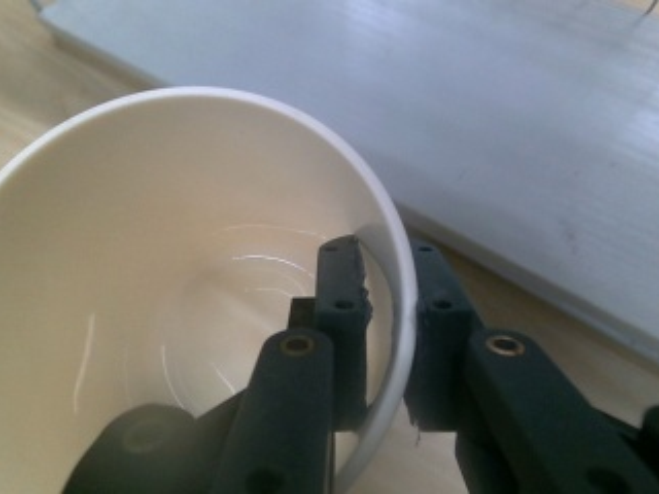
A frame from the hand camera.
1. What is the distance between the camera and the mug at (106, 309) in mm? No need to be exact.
154
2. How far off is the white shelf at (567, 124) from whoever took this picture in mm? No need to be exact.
186
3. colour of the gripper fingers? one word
Black
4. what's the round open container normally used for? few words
Holding drinks or food
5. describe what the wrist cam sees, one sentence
A dark two-fingered gripper is pinching the rim of a glossy cream cup or bowl, with a flat pale grey-white panel behind it on a light wood-look surface.
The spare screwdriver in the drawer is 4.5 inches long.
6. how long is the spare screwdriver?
The spare screwdriver is 4.5 inches long.
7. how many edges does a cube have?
A cube has 12 edges.
